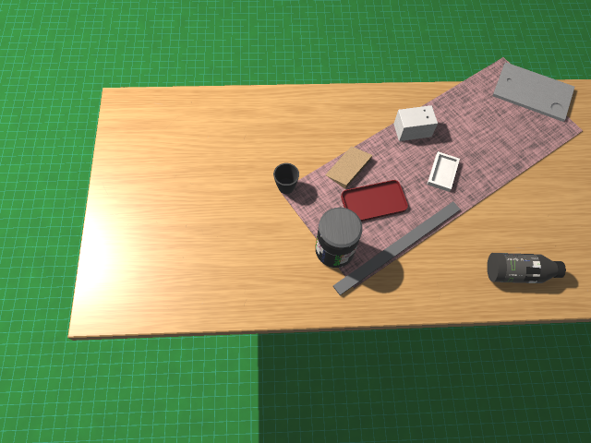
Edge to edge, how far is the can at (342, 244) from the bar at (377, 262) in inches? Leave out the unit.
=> 0.7
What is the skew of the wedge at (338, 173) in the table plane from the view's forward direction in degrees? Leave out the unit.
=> 36
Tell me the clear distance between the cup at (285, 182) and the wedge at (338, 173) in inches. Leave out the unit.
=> 2.6
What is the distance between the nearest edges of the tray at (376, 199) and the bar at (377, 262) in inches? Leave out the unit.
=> 1.5
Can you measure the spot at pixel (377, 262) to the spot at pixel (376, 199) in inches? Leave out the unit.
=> 5.2
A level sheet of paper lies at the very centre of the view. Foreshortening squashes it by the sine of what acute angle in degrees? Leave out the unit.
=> 66
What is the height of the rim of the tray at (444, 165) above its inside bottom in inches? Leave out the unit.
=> 0.3
